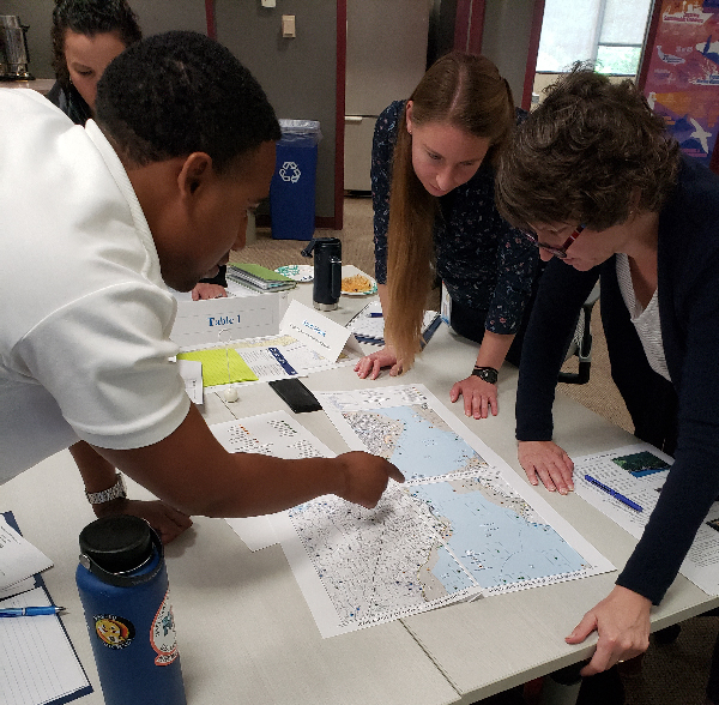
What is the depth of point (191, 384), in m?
1.25
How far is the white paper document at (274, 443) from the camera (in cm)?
106.2
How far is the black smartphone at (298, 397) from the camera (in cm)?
121.0
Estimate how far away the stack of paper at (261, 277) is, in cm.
186.3
